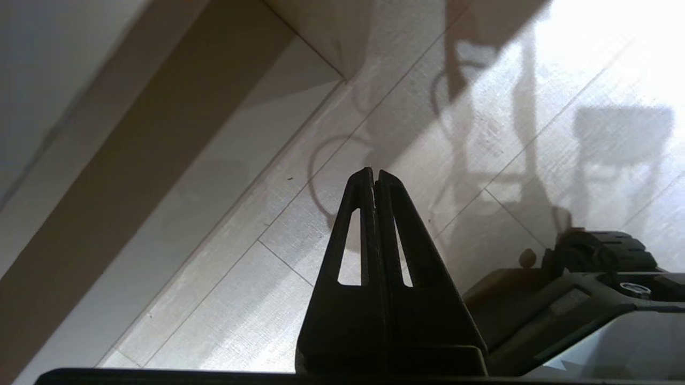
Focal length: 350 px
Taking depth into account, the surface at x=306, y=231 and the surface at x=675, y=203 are 0.553 m apart.
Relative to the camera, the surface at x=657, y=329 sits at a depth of 0.286 m.
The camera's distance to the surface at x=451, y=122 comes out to 0.494 m.
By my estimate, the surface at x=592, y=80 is 0.478 m from the camera.
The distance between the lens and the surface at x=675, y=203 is 0.512 m.
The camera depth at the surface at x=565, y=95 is 0.484 m.
